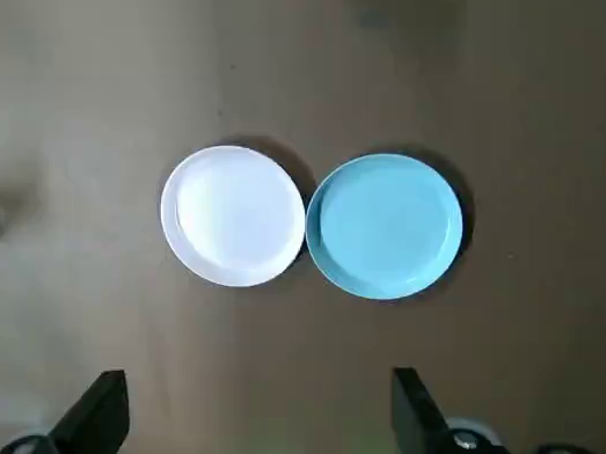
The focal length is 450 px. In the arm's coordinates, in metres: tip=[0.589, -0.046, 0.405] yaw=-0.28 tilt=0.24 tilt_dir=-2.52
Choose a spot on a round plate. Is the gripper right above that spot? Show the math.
Round plate: at (385, 227)
Where the gripper would land: (331, 161)
Gap right in the image ≈ 0.067 m
Gap up in the image ≈ -0.081 m
Image right, in the arm's axes = (cos(yaw), sin(yaw)) = (cos(-0.28), sin(-0.28)) = (0.961, -0.276)
Image up, in the arm's axes = (-sin(yaw), cos(yaw)) = (0.276, 0.961)
Move = gap right · image right + gap up · image up = 0.067 · (0.961, -0.276) + (-0.081) · (0.276, 0.961) = (0.042, -0.096) m
New position = tip + move = (0.589, -0.046) + (0.042, -0.096) = (0.631, -0.142) m
Length of the move = √(0.042² + (-0.096)²) = 0.105 m
Lined up (within 0.02 m)? 0.105 ≥ 0.02, so no
